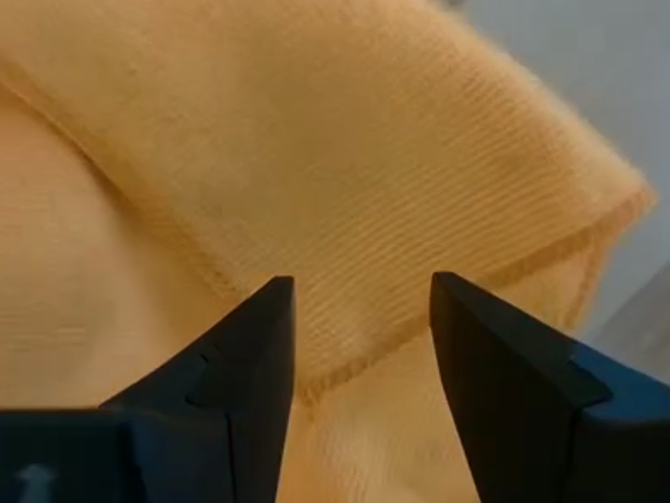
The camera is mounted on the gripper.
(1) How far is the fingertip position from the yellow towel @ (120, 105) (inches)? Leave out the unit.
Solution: 2.5
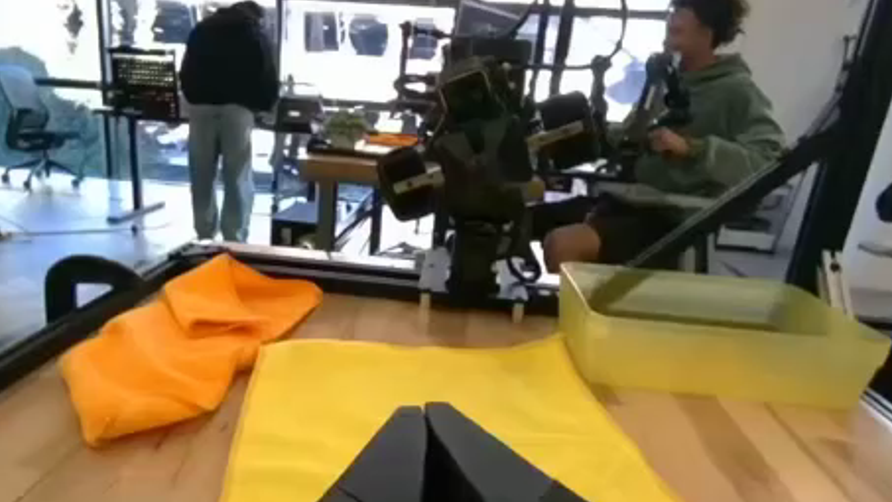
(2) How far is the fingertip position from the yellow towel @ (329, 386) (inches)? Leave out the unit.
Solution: 16.6
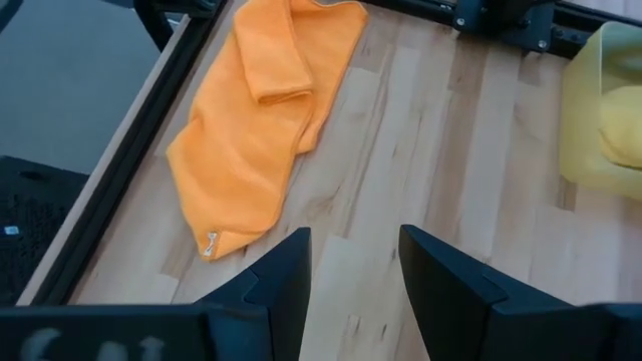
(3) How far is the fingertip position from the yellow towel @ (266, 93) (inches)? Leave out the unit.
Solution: 11.8
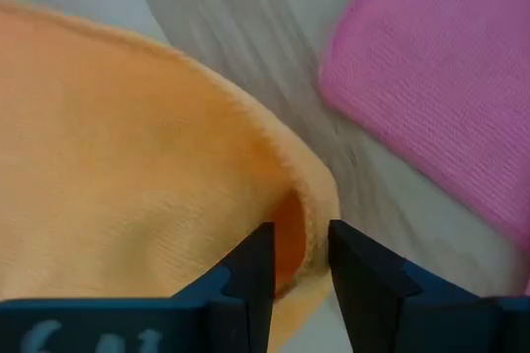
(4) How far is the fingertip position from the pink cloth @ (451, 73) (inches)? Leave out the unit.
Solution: 3.3
